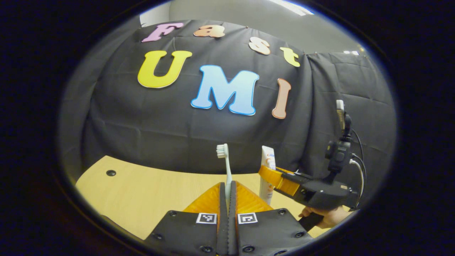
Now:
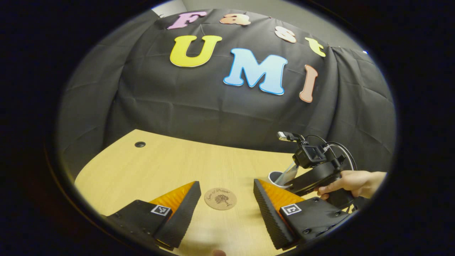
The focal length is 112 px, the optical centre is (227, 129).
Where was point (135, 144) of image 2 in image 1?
[107, 172]
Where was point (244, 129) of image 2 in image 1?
[215, 154]
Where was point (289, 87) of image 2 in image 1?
[260, 105]
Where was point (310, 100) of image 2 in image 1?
[283, 116]
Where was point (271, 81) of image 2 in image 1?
[242, 100]
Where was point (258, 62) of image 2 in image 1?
[228, 80]
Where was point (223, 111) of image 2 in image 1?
[192, 136]
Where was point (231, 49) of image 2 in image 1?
[201, 67]
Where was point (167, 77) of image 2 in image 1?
[134, 99]
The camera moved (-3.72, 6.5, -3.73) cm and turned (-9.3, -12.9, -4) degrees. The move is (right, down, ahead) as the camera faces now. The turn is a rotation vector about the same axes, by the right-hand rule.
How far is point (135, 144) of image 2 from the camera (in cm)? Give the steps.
Same point in image 1: (107, 172)
Lens distortion: too large to triangulate
Estimated depth ≈ 40.2 cm
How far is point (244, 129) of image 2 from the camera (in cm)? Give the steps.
Same point in image 1: (215, 154)
Lens distortion: too large to triangulate
Estimated depth ≈ 75.9 cm
